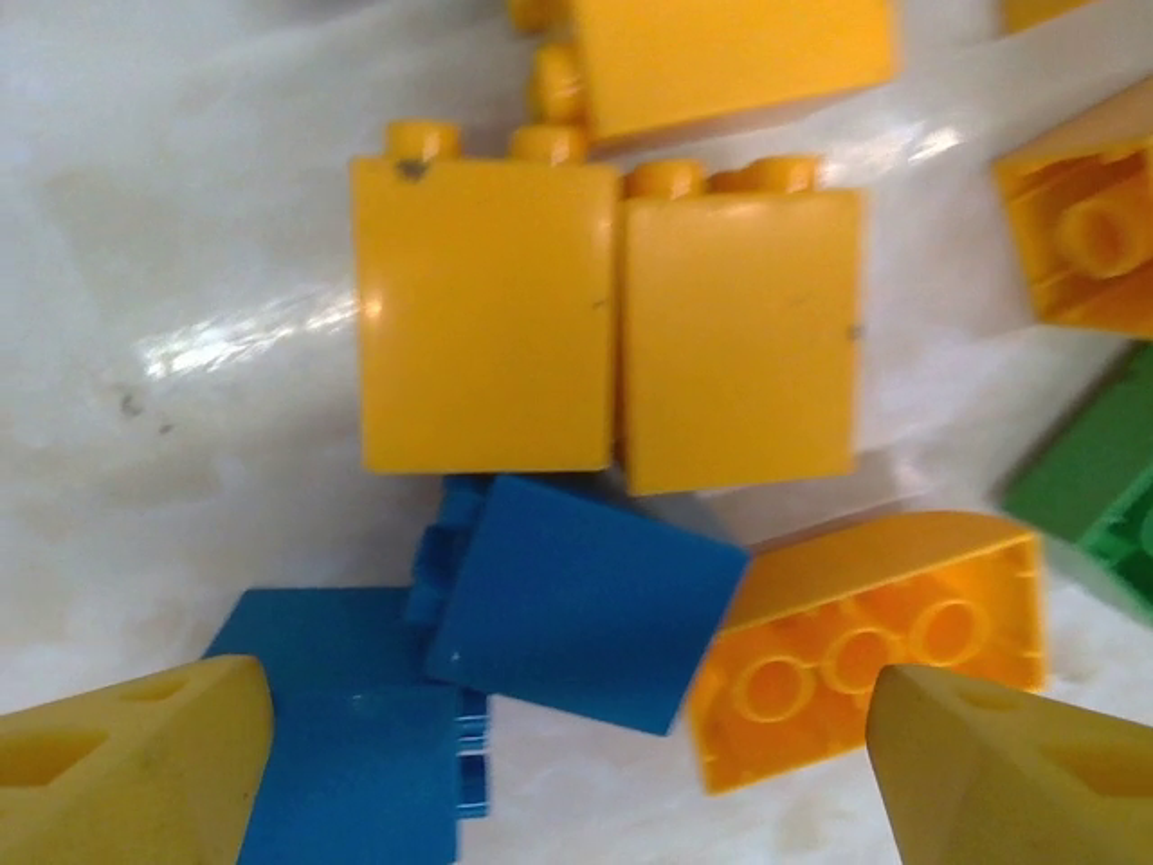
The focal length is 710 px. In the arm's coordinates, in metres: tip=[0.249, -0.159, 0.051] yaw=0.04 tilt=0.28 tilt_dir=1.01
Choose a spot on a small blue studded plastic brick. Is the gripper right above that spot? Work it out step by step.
Small blue studded plastic brick: pixel (586, 624)
Going straight down, the gripper lands at: (562, 666)
Gap right in the image ≈ 0.004 m
Gap up in the image ≈ 0.006 m
Image right, in the arm's axes = (cos(yaw), sin(yaw)) = (cos(0.04), sin(0.04)) = (0.999, 0.040)
Image up, in the arm's axes = (-sin(yaw), cos(yaw)) = (-0.040, 0.999)
Move = gap right · image right + gap up · image up = 0.004 · (0.999, 0.040) + 0.006 · (-0.040, 0.999) = (0.004, 0.006) m
New position = tip + move = (0.249, -0.159) + (0.004, 0.006) = (0.253, -0.153) m
Distance to move = √(0.004² + 0.006²) = 0.007 m
Lined up (within 0.02 m)? 0.007 < 0.02, so yes
